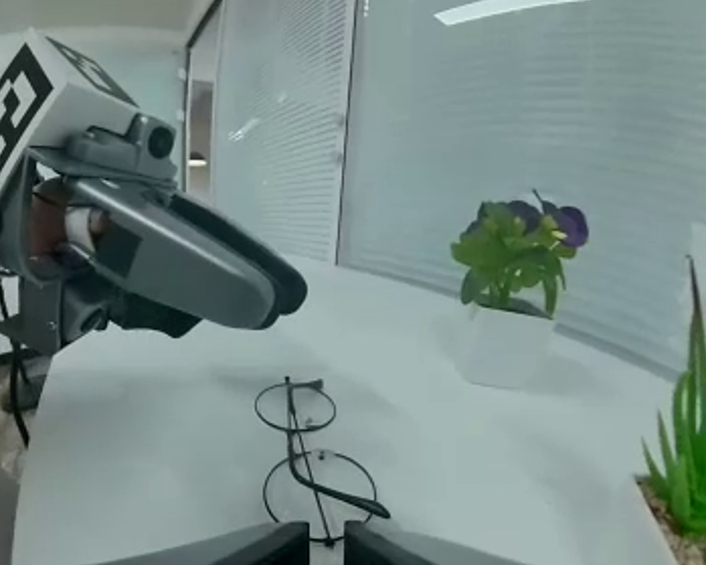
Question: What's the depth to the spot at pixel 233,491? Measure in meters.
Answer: The depth is 0.115 m.

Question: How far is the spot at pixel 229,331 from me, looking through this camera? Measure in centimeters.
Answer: I'd say 31.4 cm.

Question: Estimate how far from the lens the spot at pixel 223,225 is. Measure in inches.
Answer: 6.7 in or so.

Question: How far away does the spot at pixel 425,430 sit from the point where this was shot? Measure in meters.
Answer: Depth: 0.178 m.

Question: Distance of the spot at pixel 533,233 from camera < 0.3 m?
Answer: Yes

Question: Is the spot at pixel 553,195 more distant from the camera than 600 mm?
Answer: No

